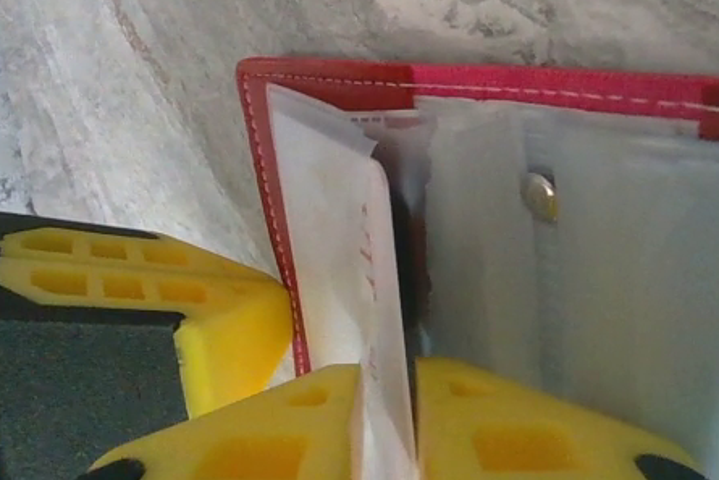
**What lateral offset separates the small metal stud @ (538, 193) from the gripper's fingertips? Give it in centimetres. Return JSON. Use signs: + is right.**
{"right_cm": 1.9}

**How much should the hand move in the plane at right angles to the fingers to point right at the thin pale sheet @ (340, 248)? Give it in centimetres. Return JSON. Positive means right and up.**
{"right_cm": -0.8, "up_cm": 1.0}

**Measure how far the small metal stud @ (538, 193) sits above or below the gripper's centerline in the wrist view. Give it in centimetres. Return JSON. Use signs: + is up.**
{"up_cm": 3.3}

